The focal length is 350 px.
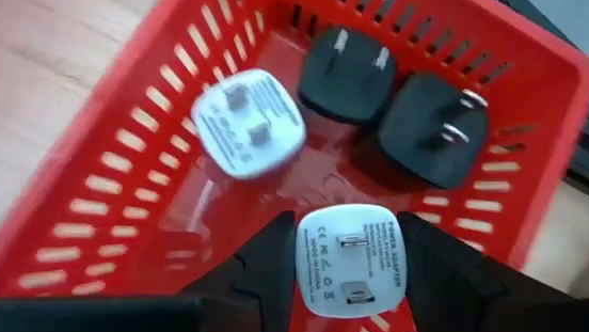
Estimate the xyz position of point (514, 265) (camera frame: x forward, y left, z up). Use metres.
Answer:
(0.083, -0.055, -0.025)

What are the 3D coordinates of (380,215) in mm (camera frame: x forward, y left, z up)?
(95, -24, -14)

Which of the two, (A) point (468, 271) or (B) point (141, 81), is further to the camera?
(B) point (141, 81)

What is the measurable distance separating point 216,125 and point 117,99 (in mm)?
27

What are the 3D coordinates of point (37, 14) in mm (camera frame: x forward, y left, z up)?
(141, 101, 60)

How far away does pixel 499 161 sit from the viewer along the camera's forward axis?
0.102 m

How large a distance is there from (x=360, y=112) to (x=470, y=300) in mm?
61

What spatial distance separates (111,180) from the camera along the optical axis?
0.099 meters

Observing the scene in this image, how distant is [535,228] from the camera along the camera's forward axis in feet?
0.276

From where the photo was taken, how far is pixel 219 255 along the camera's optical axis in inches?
5.19

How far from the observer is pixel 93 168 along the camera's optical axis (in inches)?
3.53

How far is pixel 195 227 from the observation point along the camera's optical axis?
132 millimetres

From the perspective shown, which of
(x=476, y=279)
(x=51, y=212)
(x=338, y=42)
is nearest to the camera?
(x=476, y=279)

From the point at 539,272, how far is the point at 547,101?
3.22 inches

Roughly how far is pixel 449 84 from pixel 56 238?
0.116 metres

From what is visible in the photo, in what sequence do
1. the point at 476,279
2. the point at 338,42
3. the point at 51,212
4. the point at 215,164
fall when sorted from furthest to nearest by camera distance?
the point at 215,164, the point at 338,42, the point at 51,212, the point at 476,279

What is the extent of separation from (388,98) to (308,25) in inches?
1.95

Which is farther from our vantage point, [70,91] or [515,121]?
[70,91]

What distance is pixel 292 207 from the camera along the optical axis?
0.135 m

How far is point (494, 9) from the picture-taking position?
3.63 inches

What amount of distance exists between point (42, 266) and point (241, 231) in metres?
0.062

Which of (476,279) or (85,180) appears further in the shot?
(85,180)

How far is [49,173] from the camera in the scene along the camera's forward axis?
0.263ft
